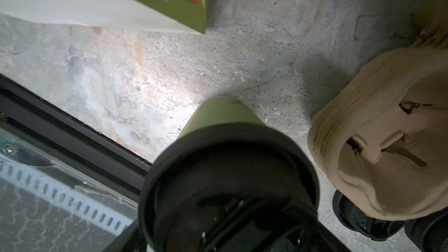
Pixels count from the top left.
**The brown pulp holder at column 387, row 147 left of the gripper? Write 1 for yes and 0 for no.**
0

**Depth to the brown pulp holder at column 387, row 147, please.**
16.1 cm or so.

